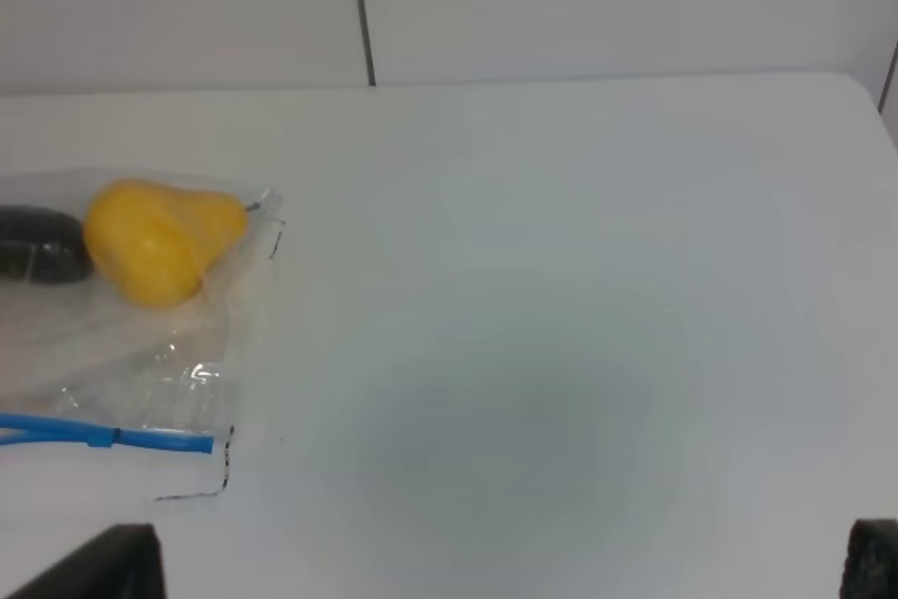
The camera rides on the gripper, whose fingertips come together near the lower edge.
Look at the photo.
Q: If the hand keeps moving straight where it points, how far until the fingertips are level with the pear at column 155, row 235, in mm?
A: 391 mm.
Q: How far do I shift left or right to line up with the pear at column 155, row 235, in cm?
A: 17.9 cm to the left.
